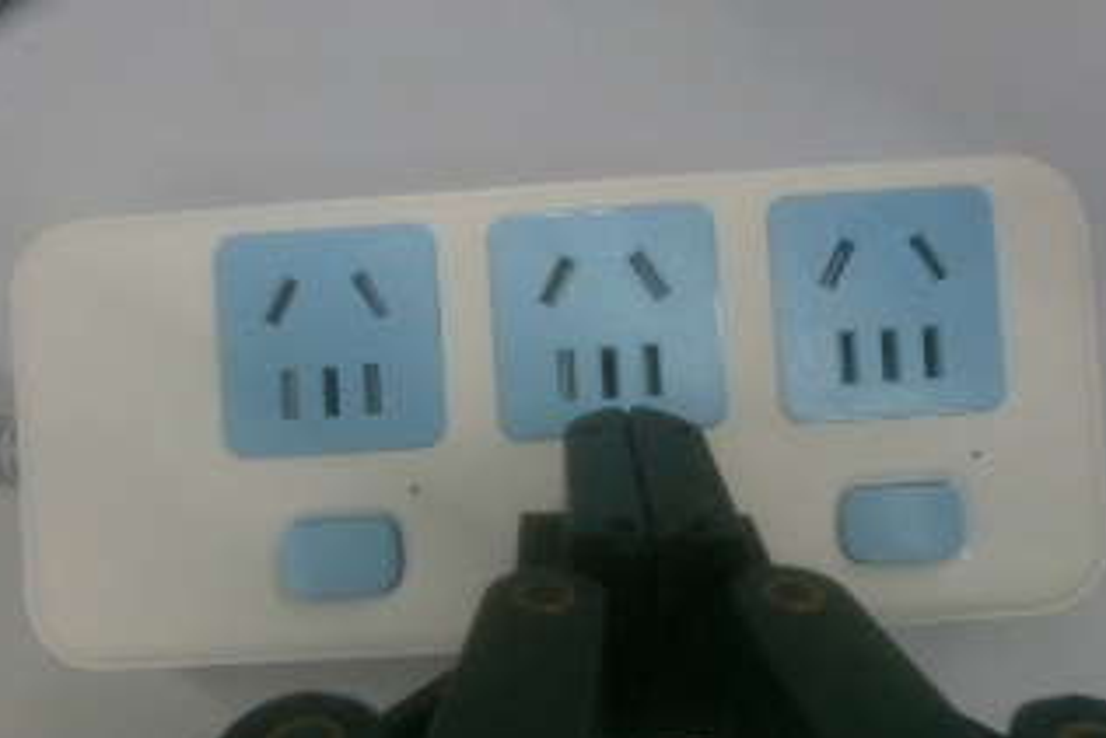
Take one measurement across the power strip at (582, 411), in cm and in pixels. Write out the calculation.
Physical span ≈ 16.3 cm
Edges: (22, 449), (1094, 378)
Span in pixels = √((1094 − 22)² + (449 − 378)²) = 1074 px
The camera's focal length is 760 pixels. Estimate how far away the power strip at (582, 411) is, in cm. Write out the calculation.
Distance from the camera = focal length × physical span ÷ span in pixels = 760 × 16.3 ÷ 1074 = 11.5 cm
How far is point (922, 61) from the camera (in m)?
0.145
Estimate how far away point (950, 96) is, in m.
0.145
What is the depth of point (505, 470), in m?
0.114
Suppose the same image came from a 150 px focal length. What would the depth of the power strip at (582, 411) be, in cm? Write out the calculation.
Distance from the camera = focal length × physical span ÷ span in pixels = 150 × 16.3 ÷ 1074 = 2.3 cm
